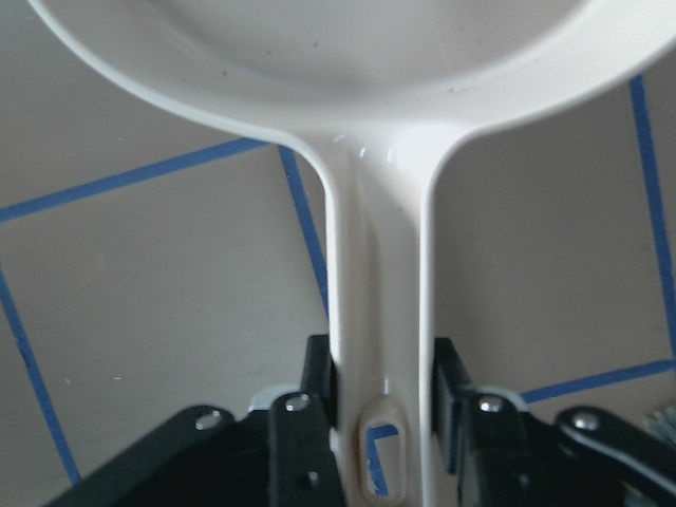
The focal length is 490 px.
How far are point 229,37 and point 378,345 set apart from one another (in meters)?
0.122

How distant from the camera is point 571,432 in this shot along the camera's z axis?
9.7cm

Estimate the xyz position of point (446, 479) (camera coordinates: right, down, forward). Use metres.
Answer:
(0.052, 0.113, 0.244)

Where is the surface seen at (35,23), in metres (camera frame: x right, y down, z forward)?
(-0.216, -0.161, 0.341)

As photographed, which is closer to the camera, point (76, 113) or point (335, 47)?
point (335, 47)

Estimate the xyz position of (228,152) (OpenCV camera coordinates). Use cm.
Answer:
(-8.0, -7.0, 34.4)

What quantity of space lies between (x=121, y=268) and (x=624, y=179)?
36.3 cm

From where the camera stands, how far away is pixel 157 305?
1.179 feet

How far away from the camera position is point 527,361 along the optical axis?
1.163 ft

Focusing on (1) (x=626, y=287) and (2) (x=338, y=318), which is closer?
(2) (x=338, y=318)

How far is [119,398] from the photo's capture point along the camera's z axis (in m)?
0.369

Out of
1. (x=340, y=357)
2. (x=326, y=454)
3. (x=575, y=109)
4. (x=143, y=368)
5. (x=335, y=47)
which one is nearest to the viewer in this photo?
(x=326, y=454)

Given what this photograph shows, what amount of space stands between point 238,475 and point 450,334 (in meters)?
0.272

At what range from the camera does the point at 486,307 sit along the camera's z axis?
35.1 centimetres

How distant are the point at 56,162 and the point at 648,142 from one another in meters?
0.415

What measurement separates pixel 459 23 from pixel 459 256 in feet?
0.641

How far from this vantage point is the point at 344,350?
14.0 centimetres

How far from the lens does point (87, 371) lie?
1.205ft

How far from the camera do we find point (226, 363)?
1.190 ft

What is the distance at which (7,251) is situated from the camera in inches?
14.15

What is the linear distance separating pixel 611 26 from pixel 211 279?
0.934ft

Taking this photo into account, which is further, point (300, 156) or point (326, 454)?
point (300, 156)

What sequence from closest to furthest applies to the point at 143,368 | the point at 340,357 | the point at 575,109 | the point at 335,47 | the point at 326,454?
1. the point at 326,454
2. the point at 340,357
3. the point at 335,47
4. the point at 575,109
5. the point at 143,368
